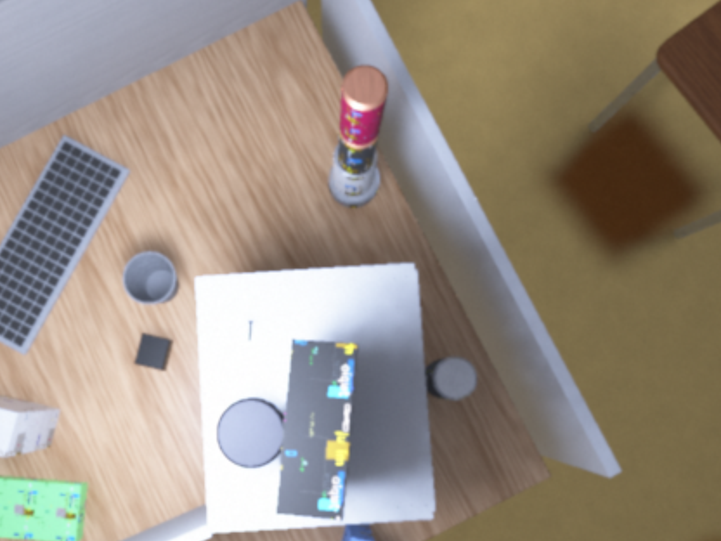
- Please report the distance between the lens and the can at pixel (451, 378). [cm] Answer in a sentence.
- The scene depth at the can at pixel (451, 378) is 111.5 centimetres.
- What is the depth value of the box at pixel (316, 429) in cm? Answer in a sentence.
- The scene depth at the box at pixel (316, 429) is 68.9 centimetres.
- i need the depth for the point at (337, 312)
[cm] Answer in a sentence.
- In this image, the depth of the point at (337, 312) is roughly 92.6 centimetres.
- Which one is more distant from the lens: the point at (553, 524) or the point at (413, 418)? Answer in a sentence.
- When the point at (553, 524) and the point at (413, 418) are compared by camera distance, the farther is the point at (553, 524).
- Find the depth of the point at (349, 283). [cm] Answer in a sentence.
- The camera is separated from the point at (349, 283) by 93.2 centimetres.
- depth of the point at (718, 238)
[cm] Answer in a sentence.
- Judging by eye, the point at (718, 238) is 213.9 centimetres from the camera.
